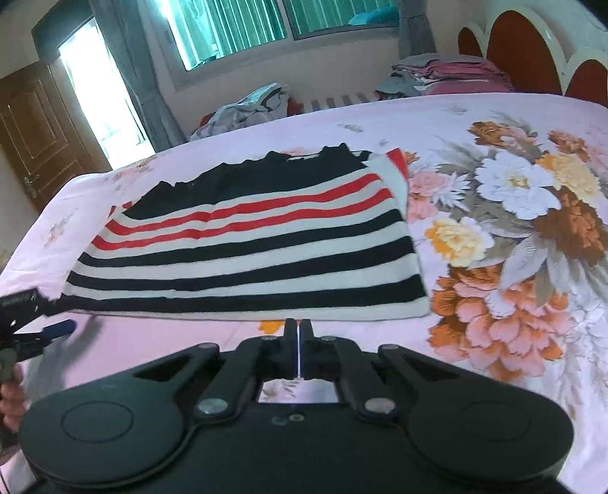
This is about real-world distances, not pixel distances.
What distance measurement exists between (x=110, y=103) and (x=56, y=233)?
3.72 meters

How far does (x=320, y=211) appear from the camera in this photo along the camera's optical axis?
0.29m

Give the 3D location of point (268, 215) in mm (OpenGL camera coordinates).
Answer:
(-33, 47, -302)

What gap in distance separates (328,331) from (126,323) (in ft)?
0.69

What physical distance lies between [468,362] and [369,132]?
39.5cm

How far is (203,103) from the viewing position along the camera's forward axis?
171.2 cm

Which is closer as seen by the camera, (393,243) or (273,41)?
(393,243)

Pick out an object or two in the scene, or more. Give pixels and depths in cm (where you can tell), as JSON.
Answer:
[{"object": "wooden door", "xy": [38, 144]}, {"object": "red headboard", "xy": [528, 49]}, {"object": "striped sweater", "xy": [247, 247], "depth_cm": 27.9}, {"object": "pink floral bedspread", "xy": [494, 125], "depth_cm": 36.5}]

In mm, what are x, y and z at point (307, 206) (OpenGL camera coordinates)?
(8, 55, -296)

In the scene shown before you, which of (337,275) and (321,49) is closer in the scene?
(337,275)

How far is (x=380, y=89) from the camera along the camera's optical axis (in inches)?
47.96

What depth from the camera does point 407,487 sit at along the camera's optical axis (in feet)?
0.11

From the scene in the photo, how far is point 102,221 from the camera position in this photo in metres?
0.46

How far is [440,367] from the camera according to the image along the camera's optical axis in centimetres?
7.2

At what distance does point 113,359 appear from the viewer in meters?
0.22

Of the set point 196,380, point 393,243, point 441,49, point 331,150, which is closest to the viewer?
point 196,380

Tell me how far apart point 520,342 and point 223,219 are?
31.7 centimetres

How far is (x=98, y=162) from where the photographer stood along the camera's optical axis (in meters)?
2.06
